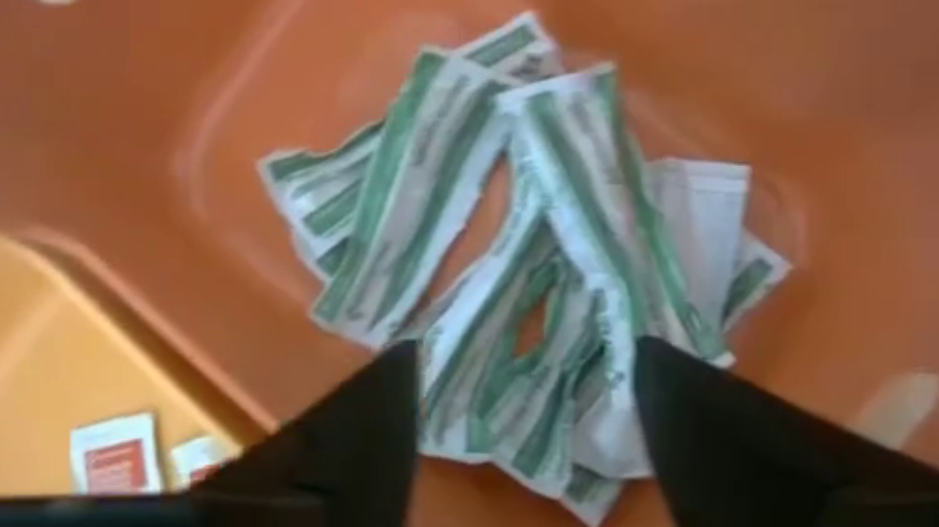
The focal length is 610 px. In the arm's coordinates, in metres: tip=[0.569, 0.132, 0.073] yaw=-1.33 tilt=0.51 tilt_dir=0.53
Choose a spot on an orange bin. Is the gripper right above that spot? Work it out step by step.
Orange bin: pixel (913, 115)
Where the gripper would land: (536, 352)
Offset right in the picture ~ 0.073 m
Offset up in the picture ~ 0.044 m
Picture right, in the arm's axes = (cos(yaw), sin(yaw)) = (cos(-1.33), sin(-1.33)) = (0.238, -0.971)
Picture up, in the arm's axes = (-sin(yaw), cos(yaw)) = (0.971, 0.238)
Move = offset right * picture right + offset up * picture up = 0.073 * (0.238, -0.971) + 0.044 * (0.971, 0.238) = (0.060, -0.060) m
New position = tip + move = (0.569, 0.132) + (0.060, -0.060) = (0.629, 0.072) m
Length of the move = sqrt(0.060**2 + (-0.060)**2) = 0.085 m
Lined up (within 0.02 m)? 0.085 >= 0.02, so no
